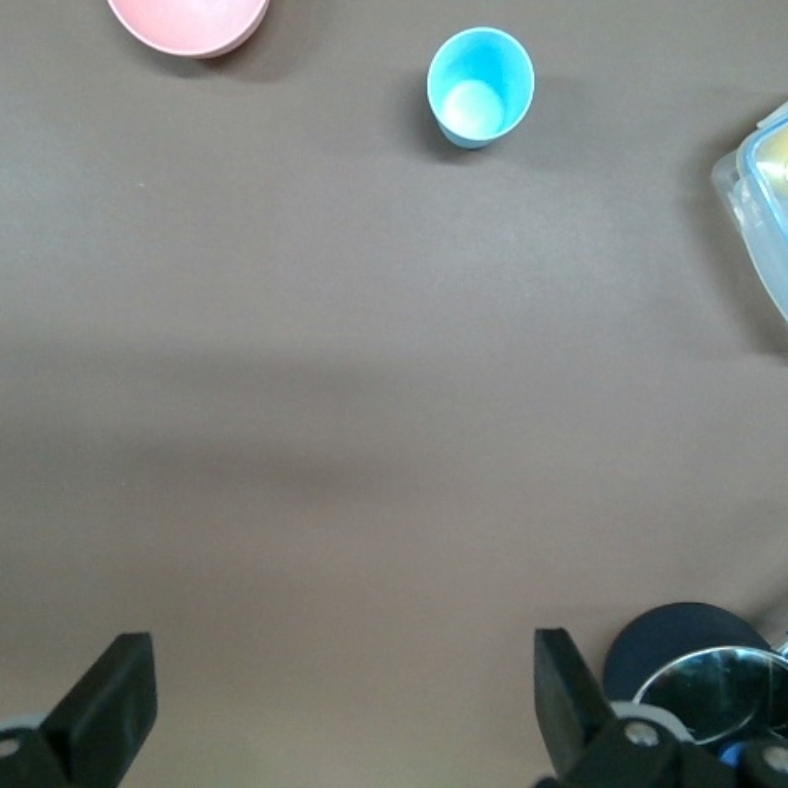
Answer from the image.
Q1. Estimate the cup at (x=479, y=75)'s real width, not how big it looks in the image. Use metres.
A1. 0.082 metres

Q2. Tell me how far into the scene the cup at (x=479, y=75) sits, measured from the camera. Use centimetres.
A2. 52.2 centimetres

